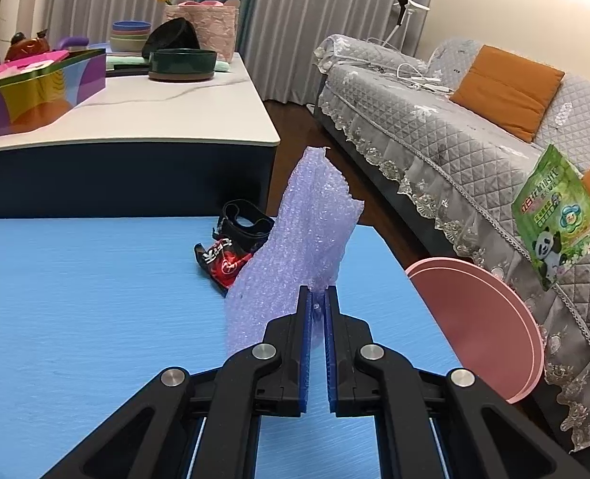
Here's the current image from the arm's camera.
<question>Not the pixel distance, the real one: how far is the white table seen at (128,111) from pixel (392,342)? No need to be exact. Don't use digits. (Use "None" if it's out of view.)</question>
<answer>Three hundred ninety-seven millimetres</answer>
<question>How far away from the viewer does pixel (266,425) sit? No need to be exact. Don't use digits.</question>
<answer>One hundred seventy-two millimetres</answer>
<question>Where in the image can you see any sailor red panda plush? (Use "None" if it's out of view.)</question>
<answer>None</answer>
